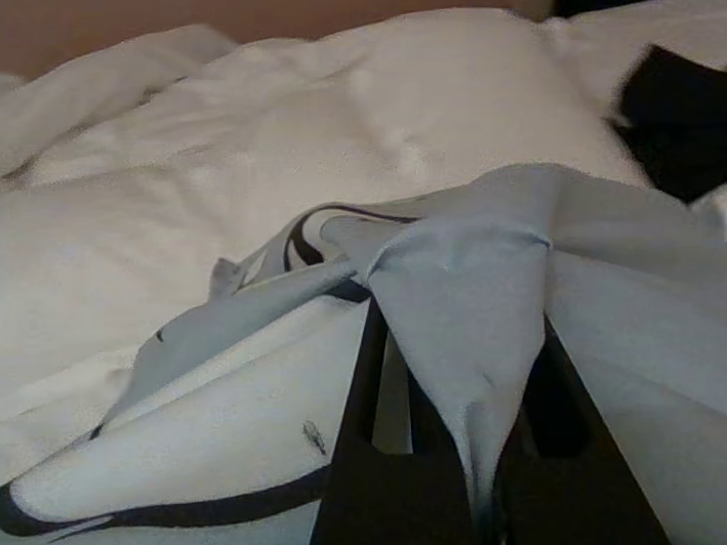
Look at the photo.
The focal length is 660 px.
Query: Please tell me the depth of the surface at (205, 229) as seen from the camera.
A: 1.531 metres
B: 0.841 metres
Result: B
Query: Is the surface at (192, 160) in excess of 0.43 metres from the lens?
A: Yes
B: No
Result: A
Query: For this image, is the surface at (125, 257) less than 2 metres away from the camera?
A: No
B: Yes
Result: B
